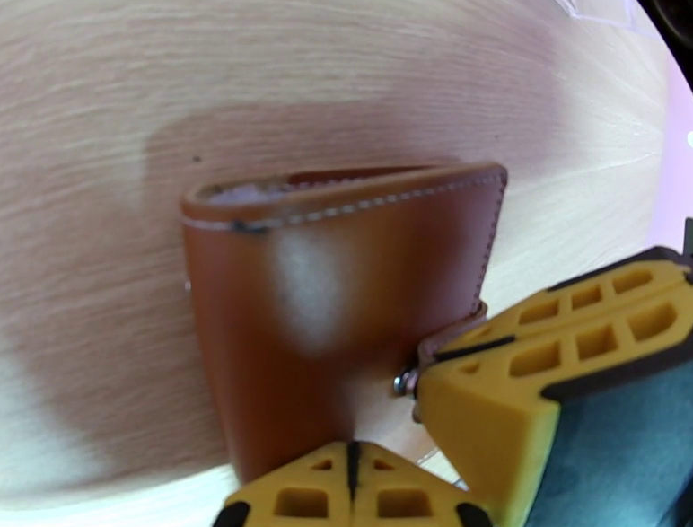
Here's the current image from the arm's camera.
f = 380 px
<question>For this photo, is the point at (548, 155) or the point at (101, 437) closer to the camera? Answer in a sentence.</question>
<answer>The point at (101, 437) is closest.</answer>
<question>Find the brown card holder. Give the pixel, then the depth in cm. (Use "missing" if it's out of view.)</question>
<answer>(253, 350), 6.2 cm</answer>
